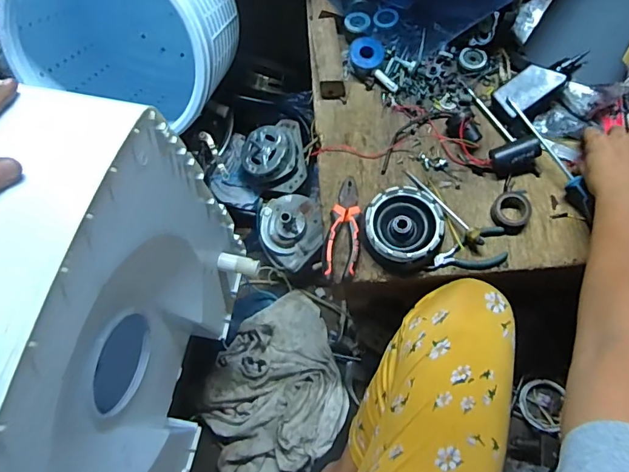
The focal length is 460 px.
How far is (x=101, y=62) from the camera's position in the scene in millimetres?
907

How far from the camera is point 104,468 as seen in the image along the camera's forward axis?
1.409 feet

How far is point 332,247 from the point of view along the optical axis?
62.4 centimetres

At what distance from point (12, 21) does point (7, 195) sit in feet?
1.659

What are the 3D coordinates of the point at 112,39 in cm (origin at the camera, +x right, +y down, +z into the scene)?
(-39.1, -38.3, 92.5)

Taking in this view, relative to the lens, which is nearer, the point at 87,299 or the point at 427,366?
the point at 87,299

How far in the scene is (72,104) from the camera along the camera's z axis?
37.6cm

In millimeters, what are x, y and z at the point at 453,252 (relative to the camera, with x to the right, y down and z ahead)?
(187, 22, 609)

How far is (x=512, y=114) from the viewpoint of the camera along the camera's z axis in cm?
64.9

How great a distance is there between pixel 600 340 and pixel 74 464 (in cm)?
44.0

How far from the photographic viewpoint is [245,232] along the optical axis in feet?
3.293

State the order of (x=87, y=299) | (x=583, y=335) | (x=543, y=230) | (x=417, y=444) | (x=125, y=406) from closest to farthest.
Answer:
(x=87, y=299) < (x=583, y=335) < (x=125, y=406) < (x=417, y=444) < (x=543, y=230)

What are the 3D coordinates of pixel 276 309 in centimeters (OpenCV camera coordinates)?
(-7.3, 14.5, 91.7)

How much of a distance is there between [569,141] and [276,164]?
536mm

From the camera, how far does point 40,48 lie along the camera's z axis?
78.3 cm

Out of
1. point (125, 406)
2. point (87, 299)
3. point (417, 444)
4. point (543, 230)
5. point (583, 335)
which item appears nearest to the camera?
point (87, 299)

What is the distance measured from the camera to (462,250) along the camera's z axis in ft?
1.999

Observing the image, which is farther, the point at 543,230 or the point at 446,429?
the point at 543,230

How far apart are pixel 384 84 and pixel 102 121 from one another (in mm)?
467

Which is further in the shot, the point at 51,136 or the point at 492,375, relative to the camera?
the point at 492,375

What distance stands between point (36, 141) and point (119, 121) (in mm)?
58

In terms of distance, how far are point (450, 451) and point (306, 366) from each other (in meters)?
0.369

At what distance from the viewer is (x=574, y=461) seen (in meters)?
0.291
